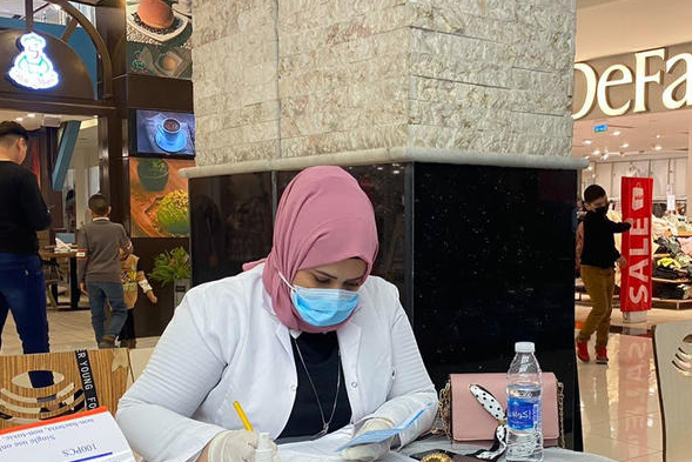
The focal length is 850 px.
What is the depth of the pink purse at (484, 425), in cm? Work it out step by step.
Edge pixels: (440, 409), (561, 409)
Physical size ≈ 28.9 cm
Apparent size = 561 − 440 = 121 px
Depth = focal length × physical size / apparent size = 850 × 28.9 / 121 = 203.0 cm
